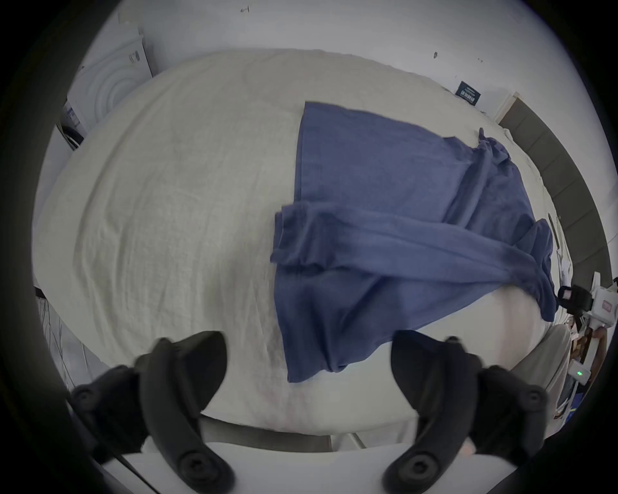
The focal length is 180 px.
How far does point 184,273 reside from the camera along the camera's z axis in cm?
12.9

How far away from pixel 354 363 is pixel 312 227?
0.378ft

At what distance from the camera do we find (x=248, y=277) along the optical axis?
13.4 centimetres

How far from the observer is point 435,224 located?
0.156 metres

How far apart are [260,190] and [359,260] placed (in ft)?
0.357

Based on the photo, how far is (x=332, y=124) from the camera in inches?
8.21

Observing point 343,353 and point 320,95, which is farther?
point 320,95

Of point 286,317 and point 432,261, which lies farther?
point 432,261

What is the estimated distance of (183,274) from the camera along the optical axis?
0.128m

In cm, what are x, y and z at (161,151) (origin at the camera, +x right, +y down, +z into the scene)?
(-20.5, -13.4, 17.4)

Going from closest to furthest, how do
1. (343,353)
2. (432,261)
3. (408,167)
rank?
(343,353)
(432,261)
(408,167)

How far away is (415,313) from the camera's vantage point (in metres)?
0.129

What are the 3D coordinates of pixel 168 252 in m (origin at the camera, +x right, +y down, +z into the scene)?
(-0.127, 0.005, 0.133)

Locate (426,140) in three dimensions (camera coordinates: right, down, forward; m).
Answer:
(0.187, -0.172, 0.220)

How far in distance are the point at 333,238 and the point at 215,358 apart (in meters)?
0.120

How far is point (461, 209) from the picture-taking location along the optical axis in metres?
0.170

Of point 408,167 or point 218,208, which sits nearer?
point 218,208

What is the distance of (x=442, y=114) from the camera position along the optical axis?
300 mm

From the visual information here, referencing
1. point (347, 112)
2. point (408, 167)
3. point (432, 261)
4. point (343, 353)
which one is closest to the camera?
point (343, 353)

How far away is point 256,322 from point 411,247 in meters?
0.145

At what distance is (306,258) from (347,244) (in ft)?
0.117

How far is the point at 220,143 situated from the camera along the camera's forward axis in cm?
18.2

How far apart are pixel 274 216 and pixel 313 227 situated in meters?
0.035
